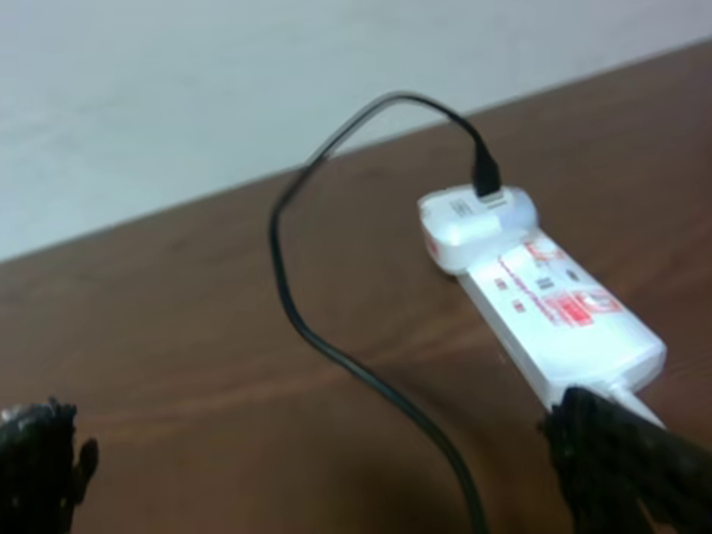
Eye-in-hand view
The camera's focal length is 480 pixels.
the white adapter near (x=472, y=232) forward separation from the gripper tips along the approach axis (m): 0.216
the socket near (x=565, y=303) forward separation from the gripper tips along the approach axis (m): 0.168
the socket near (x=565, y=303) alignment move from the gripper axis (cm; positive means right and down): 15.1, 6.2
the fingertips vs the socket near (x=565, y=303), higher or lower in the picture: lower
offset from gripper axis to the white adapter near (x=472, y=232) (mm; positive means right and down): 108, 37
